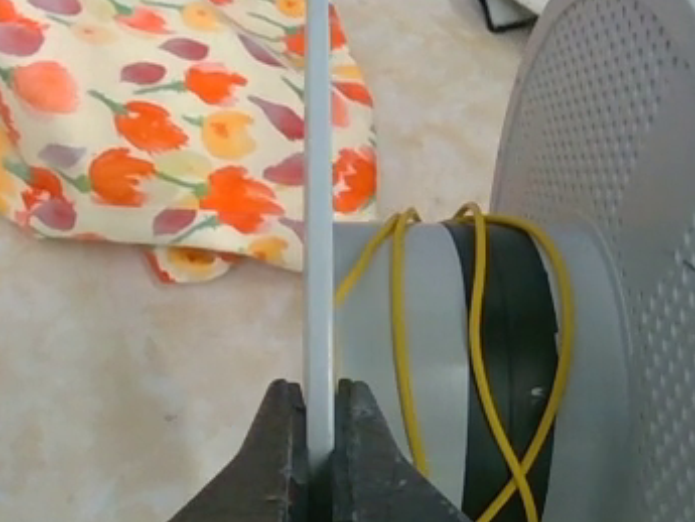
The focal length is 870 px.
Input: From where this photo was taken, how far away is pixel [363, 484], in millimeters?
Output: 98 millimeters
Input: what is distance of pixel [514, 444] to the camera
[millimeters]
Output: 171 millimeters
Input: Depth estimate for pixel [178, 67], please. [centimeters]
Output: 46.5 centimeters
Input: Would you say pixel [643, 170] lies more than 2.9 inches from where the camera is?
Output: yes
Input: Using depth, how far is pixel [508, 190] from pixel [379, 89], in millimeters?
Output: 368 millimeters
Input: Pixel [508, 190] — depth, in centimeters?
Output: 24.3 centimeters
